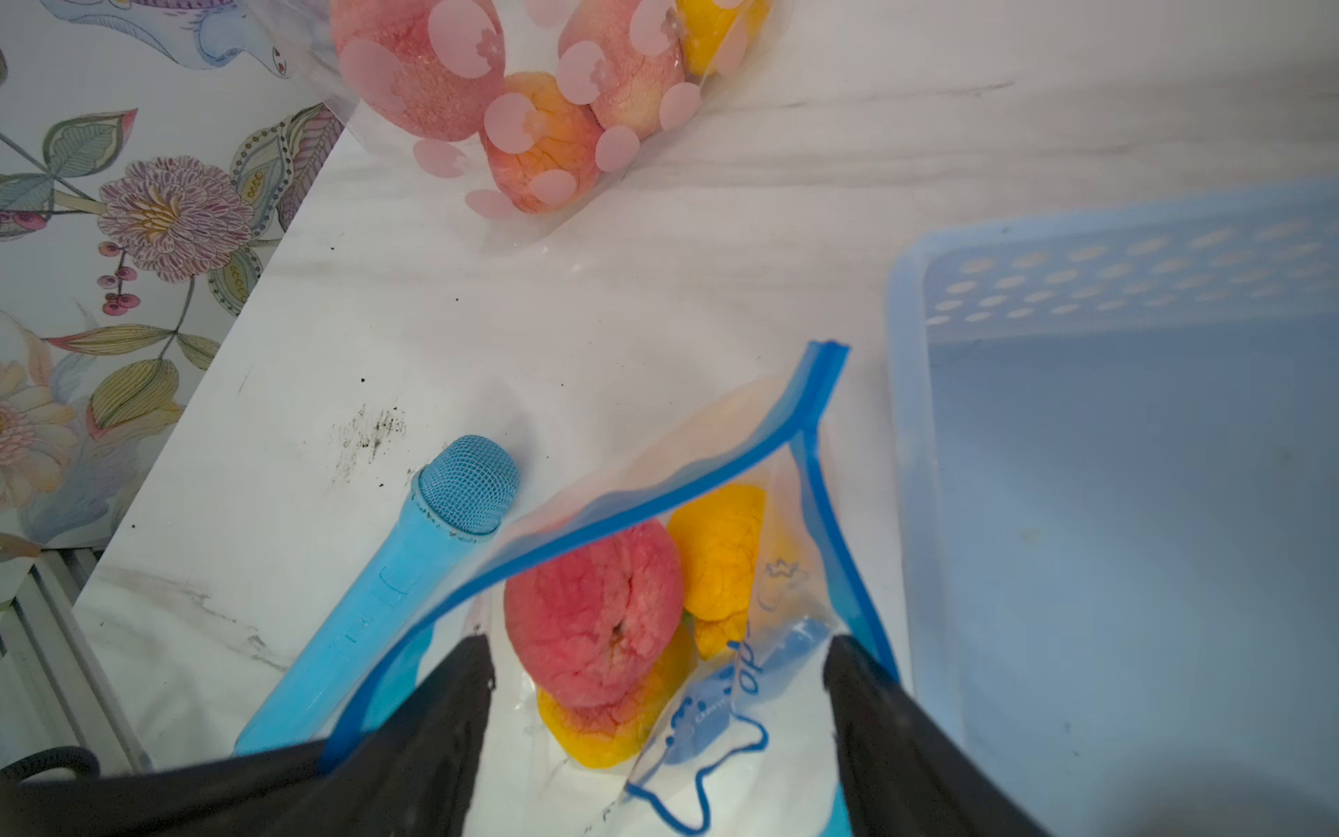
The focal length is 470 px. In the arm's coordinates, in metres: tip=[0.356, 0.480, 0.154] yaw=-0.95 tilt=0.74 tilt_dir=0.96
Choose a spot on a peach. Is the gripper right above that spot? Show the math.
Peach: at (593, 622)
Spot straight below the gripper: (719, 602)
Gap right in the picture ≈ -0.033 m
Gap up in the picture ≈ -0.001 m
Picture right, in the arm's axes = (cos(yaw), sin(yaw)) = (cos(-0.95), sin(-0.95)) = (0.582, -0.813)
Picture up, in the arm's axes = (-sin(yaw), cos(yaw)) = (0.813, 0.582)
Move = gap right × picture right + gap up × picture up = -0.033 × (0.582, -0.813) + (-0.001) × (0.813, 0.582) = (-0.020, 0.026) m
New position = tip + move = (0.356, 0.480) + (-0.020, 0.026) = (0.336, 0.506) m
Distance to move = √((-0.020)² + 0.026²) = 0.033 m
Lined up (within 0.02 m)? 0.033 ≥ 0.02, so no
